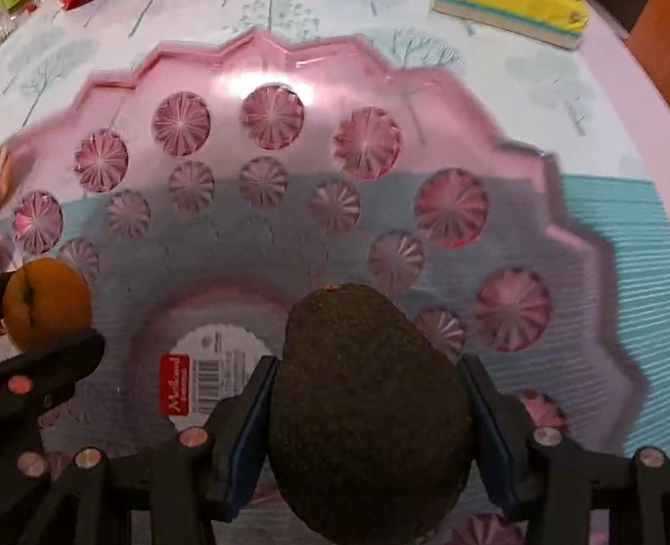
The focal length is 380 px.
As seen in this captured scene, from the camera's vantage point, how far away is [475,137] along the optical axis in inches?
4.86

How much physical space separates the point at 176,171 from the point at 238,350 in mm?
85

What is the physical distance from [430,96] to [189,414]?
6.30 inches

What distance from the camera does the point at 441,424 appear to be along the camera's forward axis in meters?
0.08

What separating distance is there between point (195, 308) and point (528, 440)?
142mm

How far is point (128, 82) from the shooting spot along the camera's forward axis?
0.14 metres

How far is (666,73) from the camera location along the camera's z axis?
1.06 meters

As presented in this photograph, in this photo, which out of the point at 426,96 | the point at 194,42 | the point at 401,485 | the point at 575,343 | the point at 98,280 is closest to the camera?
the point at 401,485

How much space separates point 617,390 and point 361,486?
0.08 m

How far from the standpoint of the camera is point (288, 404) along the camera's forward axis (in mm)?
86

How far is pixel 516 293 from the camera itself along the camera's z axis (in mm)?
118

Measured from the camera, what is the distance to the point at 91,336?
0.11m

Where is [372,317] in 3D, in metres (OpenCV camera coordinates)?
(0.010, 0.012, 0.100)

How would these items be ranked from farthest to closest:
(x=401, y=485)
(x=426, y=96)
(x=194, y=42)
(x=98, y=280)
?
(x=194, y=42) → (x=98, y=280) → (x=426, y=96) → (x=401, y=485)

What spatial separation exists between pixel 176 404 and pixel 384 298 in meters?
0.10

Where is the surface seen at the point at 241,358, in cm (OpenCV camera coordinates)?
(-4.0, 3.6, 15.3)

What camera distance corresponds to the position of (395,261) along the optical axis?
0.484 ft

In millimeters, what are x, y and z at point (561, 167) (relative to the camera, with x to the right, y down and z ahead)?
(139, -65, 197)

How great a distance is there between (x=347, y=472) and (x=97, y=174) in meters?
0.16

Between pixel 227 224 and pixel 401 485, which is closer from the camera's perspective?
pixel 401 485

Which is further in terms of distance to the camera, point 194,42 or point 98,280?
point 194,42

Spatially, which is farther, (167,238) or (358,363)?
(167,238)

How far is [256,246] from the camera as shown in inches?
6.50
